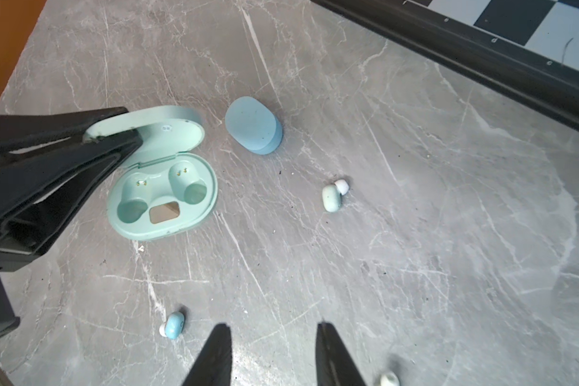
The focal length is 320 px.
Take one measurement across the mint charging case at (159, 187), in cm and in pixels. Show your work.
Real size ≈ 6.1 cm
Edges: (138, 110), (172, 233)
Apparent size = √((172 - 138)² + (233 - 110)²) = 128 px
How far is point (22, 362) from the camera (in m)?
0.371
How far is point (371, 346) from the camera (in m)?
0.241
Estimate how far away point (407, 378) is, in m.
0.228
